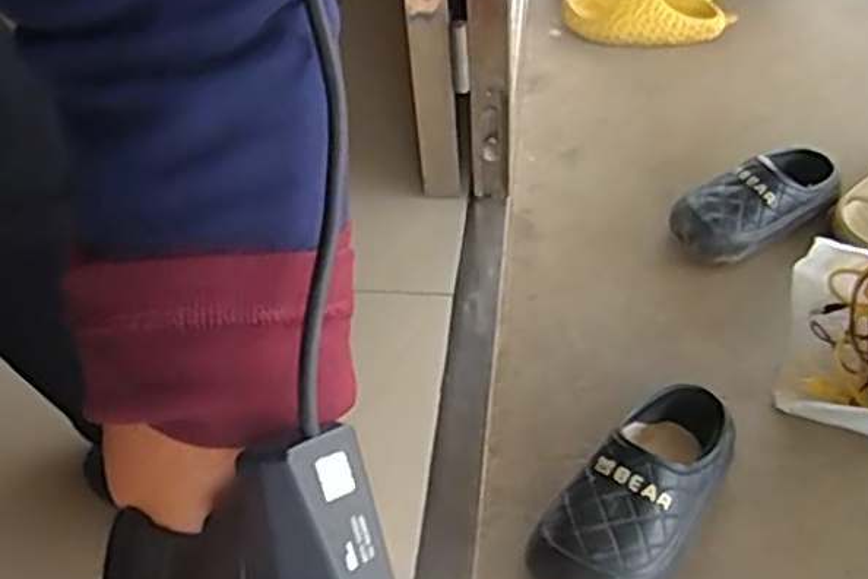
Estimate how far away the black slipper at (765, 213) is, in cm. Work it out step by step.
Edges: (681, 244), (832, 160)
Physical span across the line of sight: about 21.2 cm
Span in pixels = sqrt((832 - 681)^2 + (244 - 160)^2) = 173 px
Focal length: about 860 px
Distance from the camera = focal length * physical span / span in pixels = 860 * 21.2 / 173 = 105.4 cm
